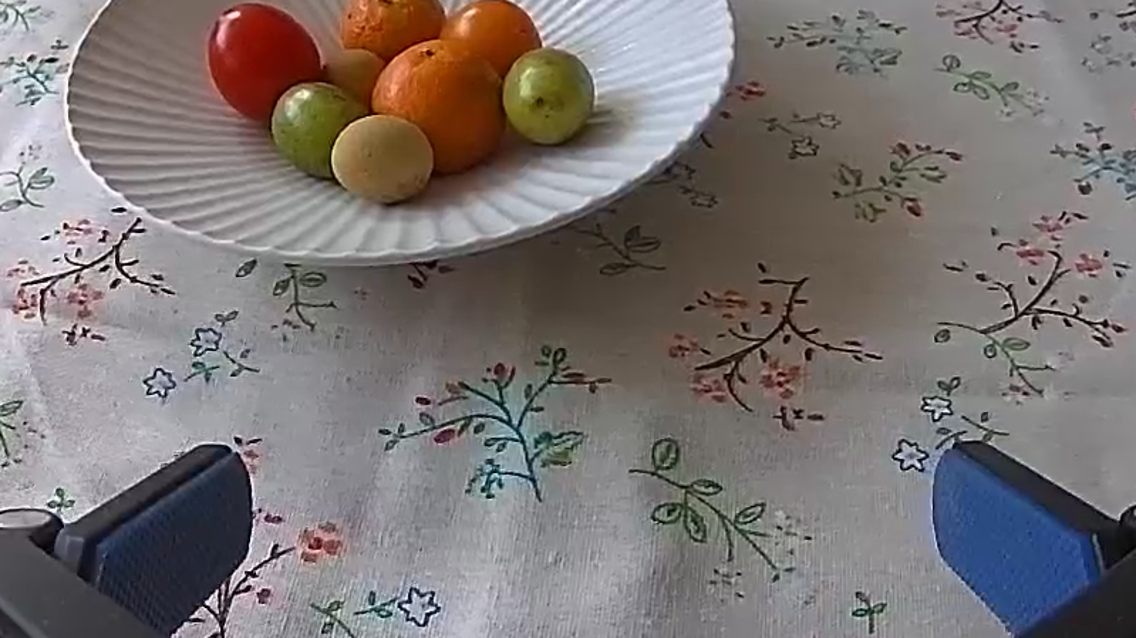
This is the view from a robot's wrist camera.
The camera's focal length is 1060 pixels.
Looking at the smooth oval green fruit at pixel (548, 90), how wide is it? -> 1.0 inches
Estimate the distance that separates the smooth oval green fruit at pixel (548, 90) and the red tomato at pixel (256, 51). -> 3.7 inches
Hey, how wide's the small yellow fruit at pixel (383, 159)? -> 1.1 inches
